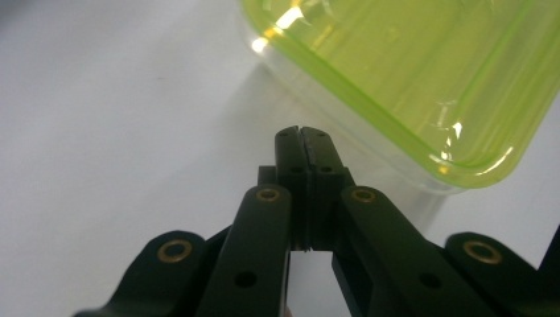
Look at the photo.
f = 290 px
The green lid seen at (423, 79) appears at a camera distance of 155 millimetres.
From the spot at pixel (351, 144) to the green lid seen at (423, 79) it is 57 millimetres.
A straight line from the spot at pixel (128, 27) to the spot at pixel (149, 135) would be 54 millimetres long.
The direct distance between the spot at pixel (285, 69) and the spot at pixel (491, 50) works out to 124 millimetres.
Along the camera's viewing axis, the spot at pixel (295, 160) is 89 millimetres out.
